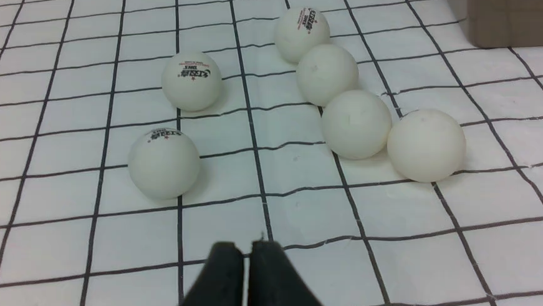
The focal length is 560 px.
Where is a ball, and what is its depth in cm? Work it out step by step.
Position in the image: (356, 117)
Edge pixels: (345, 157), (366, 91)
Apparent size = √((366 − 345)² + (157 − 91)²) = 69 px
Physical size ≈ 4.0 cm
Distance = focal length × physical size / apparent size = 560 × 4.0 / 69 = 32.5 cm
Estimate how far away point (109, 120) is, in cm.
38.4
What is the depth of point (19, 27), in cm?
48.7
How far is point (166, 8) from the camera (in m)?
0.49
